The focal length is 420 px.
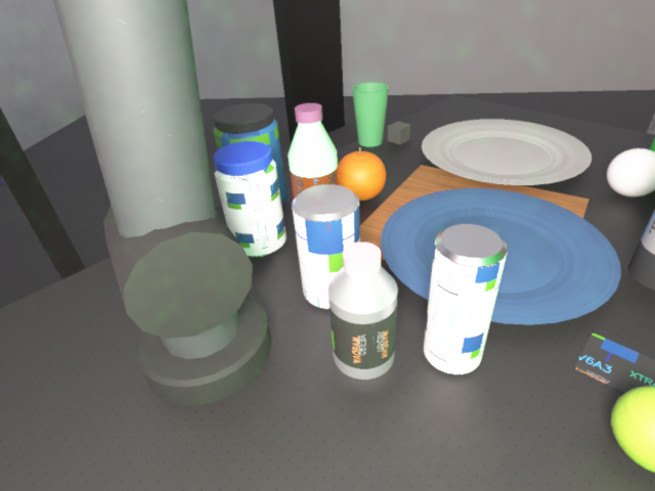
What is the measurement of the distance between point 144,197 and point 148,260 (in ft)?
0.14

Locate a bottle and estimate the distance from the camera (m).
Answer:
[362, 313], 0.333 m

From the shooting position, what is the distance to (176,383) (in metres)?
0.35

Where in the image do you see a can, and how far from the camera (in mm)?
[323,235], 395 mm

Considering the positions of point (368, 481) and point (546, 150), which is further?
point (546, 150)

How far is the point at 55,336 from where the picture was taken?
0.45m

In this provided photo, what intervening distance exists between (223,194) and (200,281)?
8.01 inches

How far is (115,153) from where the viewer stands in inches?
10.38

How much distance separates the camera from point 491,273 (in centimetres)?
30.8

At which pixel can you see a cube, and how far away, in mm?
[398, 132], 785 mm

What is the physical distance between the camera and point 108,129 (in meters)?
0.26

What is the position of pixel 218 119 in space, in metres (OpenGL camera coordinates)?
(-0.144, 0.167, -0.554)

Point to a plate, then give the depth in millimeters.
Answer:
(507, 151), 732 millimeters

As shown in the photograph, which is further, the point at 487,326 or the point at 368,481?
the point at 487,326

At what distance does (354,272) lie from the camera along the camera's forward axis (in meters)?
0.33

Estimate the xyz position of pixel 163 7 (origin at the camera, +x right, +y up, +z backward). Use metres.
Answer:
(-0.091, 0.131, -0.231)

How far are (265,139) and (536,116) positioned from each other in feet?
2.02

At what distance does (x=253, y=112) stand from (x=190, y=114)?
31.3 cm

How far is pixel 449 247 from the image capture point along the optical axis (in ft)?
1.04

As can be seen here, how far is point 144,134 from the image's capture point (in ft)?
0.84

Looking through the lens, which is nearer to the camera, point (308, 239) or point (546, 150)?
point (308, 239)
